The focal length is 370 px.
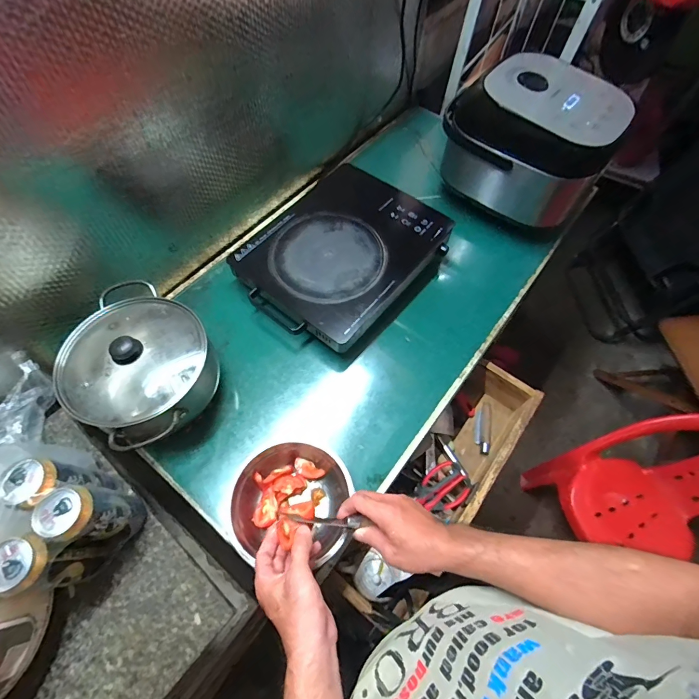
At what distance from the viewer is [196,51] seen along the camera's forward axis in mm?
580

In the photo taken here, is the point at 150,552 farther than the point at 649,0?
No

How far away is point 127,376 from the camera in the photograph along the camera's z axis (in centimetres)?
54.9

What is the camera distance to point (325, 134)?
3.170ft

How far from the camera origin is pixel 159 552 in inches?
22.71

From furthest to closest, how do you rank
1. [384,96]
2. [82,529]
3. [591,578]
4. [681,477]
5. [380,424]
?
[681,477] > [384,96] > [380,424] > [82,529] > [591,578]

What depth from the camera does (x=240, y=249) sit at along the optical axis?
0.77 meters

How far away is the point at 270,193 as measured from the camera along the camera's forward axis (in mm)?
915

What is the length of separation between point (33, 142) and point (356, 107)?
2.548ft

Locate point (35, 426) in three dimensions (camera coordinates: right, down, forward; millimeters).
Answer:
(-537, 132, 637)

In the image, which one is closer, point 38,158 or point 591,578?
point 591,578

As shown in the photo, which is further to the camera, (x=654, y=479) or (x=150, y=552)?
(x=654, y=479)

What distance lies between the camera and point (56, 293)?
0.61 meters

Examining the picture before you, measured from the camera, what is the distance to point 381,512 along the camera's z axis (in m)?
0.45

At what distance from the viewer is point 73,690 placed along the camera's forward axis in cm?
50.0

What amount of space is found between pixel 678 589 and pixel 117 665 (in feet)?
2.21

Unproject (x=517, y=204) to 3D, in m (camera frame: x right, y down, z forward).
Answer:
(0.382, -0.330, 0.845)

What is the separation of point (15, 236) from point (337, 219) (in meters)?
0.54

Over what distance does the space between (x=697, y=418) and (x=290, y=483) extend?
3.727ft

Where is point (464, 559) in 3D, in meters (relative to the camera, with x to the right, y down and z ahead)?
(0.128, 0.233, 0.414)

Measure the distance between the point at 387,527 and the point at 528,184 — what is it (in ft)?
2.44

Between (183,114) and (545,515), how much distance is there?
5.145 ft

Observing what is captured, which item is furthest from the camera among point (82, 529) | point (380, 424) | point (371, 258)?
point (371, 258)
